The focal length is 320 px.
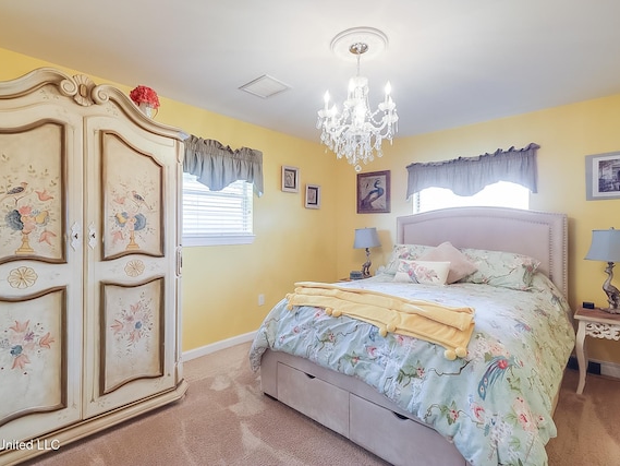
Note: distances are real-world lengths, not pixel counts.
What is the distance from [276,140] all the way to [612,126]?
10.2 ft

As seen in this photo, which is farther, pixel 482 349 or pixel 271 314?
pixel 271 314

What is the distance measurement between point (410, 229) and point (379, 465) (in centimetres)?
249

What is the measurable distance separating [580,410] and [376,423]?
1.53m

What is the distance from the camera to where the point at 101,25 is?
5.90ft

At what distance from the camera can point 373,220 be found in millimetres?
4113

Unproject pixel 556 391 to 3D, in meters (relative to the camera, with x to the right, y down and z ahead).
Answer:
(1.32, 0.84, 1.70)

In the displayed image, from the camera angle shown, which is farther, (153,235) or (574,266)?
(574,266)

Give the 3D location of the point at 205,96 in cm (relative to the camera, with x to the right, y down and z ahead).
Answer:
(-89, -116, 274)

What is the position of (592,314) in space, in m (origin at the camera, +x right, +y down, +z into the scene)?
(2.08, 0.60, 2.33)

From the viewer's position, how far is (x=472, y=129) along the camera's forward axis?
11.0 ft

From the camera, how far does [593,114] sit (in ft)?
8.93

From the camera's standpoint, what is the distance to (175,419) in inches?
79.6

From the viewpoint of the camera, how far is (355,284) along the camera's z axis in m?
2.72

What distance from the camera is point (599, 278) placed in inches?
106

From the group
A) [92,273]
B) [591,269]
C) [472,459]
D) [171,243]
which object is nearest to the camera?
[472,459]

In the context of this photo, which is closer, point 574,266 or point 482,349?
point 482,349

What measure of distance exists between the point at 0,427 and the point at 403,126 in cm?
376

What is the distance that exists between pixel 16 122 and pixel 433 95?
276 cm

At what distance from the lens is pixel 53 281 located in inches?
67.8

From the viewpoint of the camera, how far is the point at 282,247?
12.5 feet

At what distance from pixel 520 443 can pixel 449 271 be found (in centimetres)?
167

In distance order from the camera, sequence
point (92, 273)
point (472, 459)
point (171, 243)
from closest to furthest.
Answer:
point (472, 459), point (92, 273), point (171, 243)
